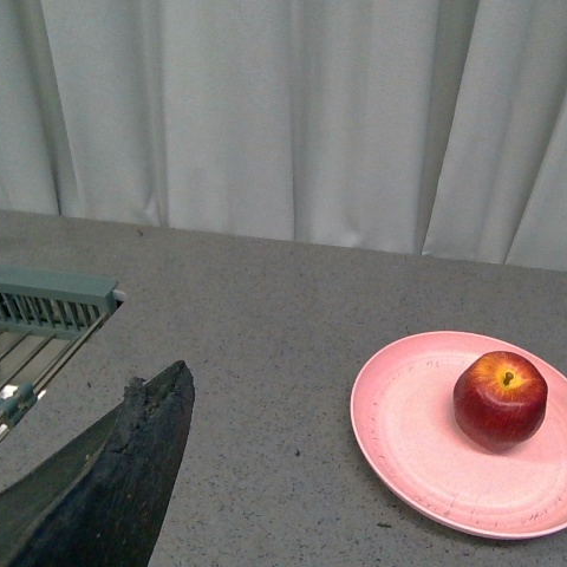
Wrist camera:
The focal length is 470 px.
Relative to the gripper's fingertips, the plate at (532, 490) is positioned 15.0 centimetres to the right, 27.2 centimetres down and 17.5 centimetres forward.
